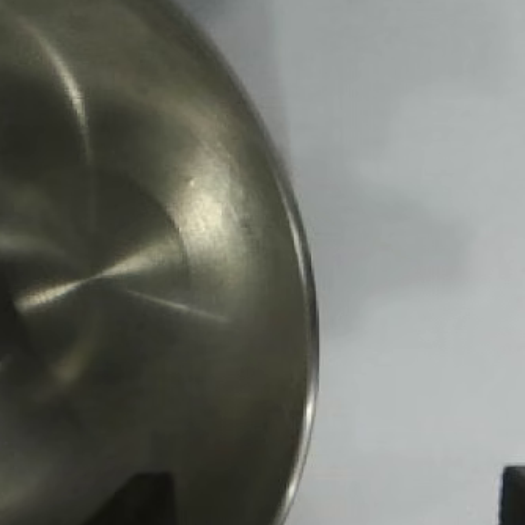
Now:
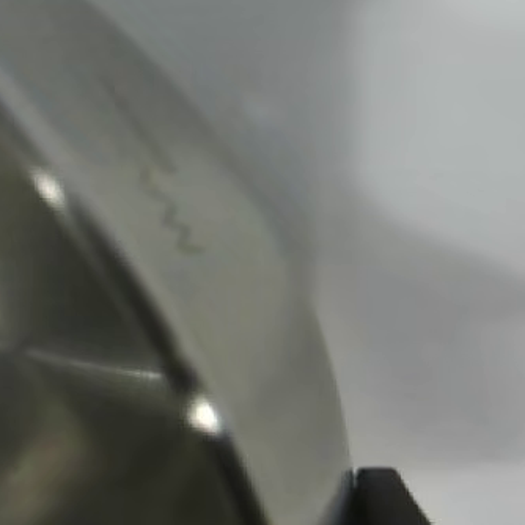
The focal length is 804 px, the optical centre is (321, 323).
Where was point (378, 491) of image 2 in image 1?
on the gripper
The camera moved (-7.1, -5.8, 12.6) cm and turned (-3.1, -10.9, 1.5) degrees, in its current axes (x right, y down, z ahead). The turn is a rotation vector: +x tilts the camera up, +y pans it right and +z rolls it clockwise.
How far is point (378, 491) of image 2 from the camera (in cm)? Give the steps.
Same point in image 1: it moves with the camera, so can't triangulate
Estimated depth ≈ 10.9 cm
